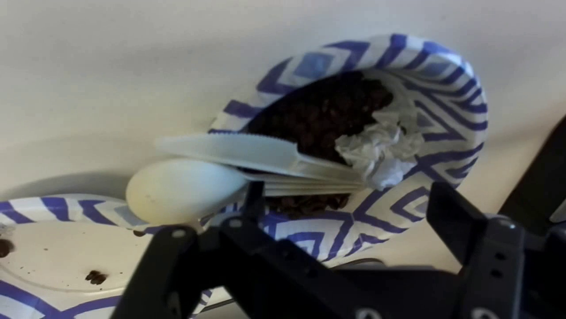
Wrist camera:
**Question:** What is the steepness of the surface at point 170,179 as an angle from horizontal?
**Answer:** 31°

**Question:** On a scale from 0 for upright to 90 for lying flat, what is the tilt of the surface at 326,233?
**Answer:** 36°

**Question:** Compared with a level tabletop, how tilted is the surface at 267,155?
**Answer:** 18°

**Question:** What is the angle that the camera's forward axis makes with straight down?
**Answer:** 45°

